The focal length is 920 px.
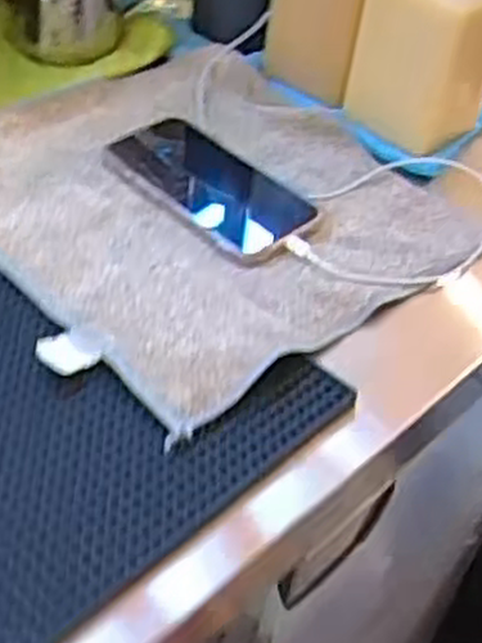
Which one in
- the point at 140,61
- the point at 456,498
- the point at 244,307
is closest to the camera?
the point at 244,307

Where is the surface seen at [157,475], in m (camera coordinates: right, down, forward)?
(-0.040, 0.073, 0.442)

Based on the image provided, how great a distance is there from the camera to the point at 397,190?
628mm

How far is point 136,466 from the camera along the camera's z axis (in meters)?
0.444

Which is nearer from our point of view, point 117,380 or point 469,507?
point 117,380

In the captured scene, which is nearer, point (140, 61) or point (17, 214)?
point (17, 214)

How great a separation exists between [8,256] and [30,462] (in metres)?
0.148

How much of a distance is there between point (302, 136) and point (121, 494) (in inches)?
12.95

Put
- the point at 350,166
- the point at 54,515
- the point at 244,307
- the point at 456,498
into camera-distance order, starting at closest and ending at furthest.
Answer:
the point at 54,515 < the point at 244,307 < the point at 350,166 < the point at 456,498

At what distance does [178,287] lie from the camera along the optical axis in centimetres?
53.2

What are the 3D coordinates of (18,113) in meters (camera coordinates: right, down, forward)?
(-0.157, -0.147, 0.634)

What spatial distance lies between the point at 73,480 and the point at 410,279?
0.795 ft

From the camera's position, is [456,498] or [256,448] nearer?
[256,448]

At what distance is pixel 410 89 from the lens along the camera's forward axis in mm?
665

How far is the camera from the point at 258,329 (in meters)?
0.508

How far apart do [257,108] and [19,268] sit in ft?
0.786

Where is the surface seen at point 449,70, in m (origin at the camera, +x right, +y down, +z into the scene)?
(0.145, -0.177, 0.655)

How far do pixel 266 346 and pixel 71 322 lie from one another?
4.23 inches

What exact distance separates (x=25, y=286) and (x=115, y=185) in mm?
113

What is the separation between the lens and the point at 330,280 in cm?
55.2

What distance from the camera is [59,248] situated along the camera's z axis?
1.787 ft

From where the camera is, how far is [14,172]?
0.596 meters

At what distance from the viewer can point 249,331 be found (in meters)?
0.508
